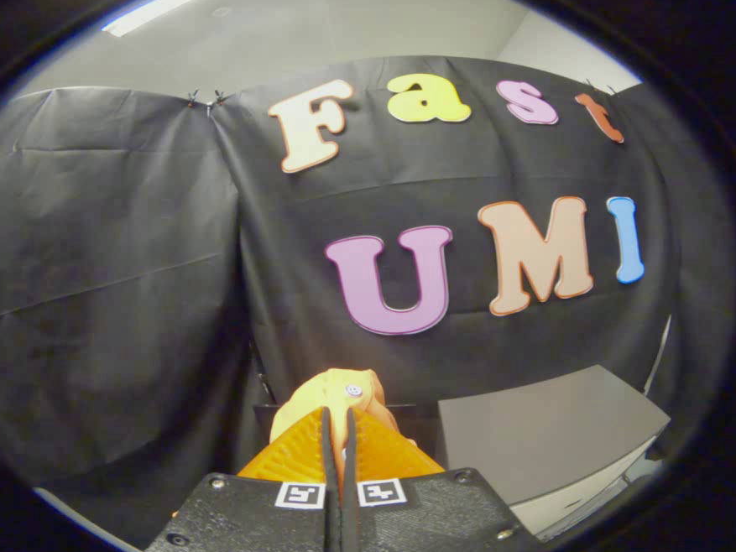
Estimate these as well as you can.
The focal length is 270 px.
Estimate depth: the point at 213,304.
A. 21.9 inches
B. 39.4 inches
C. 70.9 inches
A

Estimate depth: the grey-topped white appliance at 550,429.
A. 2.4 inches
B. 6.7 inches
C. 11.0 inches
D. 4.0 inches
C

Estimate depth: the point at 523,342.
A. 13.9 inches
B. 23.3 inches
B

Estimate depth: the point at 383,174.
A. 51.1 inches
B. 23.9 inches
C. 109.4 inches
B

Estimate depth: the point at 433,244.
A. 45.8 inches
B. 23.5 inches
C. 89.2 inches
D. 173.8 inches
B

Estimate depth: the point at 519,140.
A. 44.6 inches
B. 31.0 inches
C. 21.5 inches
C

